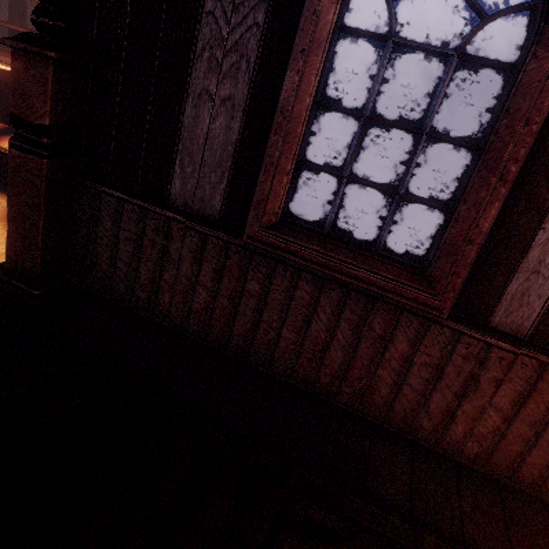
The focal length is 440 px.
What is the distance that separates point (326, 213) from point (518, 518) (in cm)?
712

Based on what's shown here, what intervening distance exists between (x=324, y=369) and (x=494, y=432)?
3.23 ft

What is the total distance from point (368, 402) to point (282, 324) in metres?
0.70

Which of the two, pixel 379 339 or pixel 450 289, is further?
pixel 379 339

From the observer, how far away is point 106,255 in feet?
9.99

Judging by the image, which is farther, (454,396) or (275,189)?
(454,396)

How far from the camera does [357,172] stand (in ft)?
42.3

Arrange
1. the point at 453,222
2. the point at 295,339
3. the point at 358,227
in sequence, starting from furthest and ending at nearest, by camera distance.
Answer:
the point at 358,227, the point at 295,339, the point at 453,222

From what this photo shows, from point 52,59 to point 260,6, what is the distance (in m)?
1.14

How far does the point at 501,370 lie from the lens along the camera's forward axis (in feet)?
8.37

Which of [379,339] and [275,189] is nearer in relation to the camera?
[275,189]

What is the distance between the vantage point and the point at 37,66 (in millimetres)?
2180

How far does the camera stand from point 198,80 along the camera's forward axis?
7.91 ft

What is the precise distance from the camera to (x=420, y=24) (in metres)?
72.8

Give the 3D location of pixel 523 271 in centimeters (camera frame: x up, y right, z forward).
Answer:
(3, 125, 235)

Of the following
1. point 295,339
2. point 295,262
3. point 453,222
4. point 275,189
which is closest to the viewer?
point 453,222

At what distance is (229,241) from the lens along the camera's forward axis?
8.93 feet

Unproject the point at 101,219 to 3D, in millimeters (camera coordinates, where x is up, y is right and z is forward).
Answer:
(388, -1206, 2941)

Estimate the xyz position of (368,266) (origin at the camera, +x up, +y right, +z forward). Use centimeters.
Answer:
(6, 51, 249)

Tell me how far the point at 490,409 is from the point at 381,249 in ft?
3.51

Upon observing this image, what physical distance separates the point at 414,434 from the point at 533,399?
68 cm

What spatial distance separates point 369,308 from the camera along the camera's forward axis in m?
2.63

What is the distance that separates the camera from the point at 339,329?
2738mm
